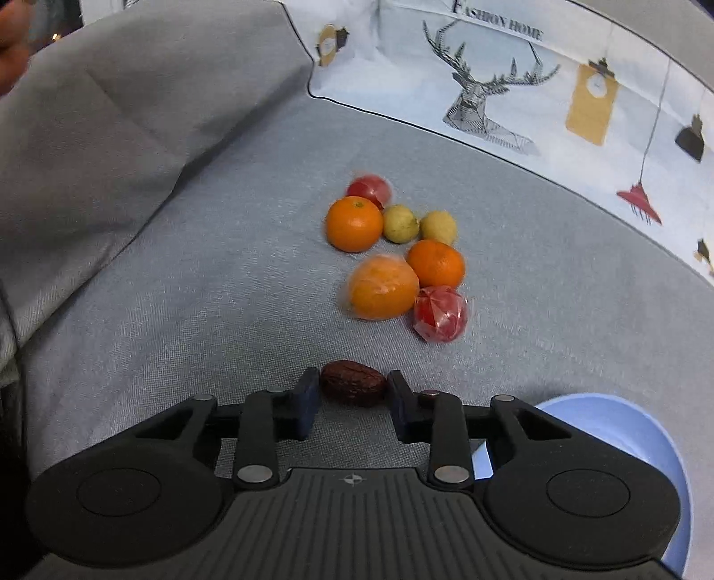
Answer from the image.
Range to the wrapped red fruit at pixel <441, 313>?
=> 173 millimeters
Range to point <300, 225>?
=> 236 millimeters
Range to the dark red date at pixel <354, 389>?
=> 157 millimeters
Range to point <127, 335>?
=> 181 millimeters
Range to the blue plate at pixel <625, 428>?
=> 140 millimeters
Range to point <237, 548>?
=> 38 millimeters
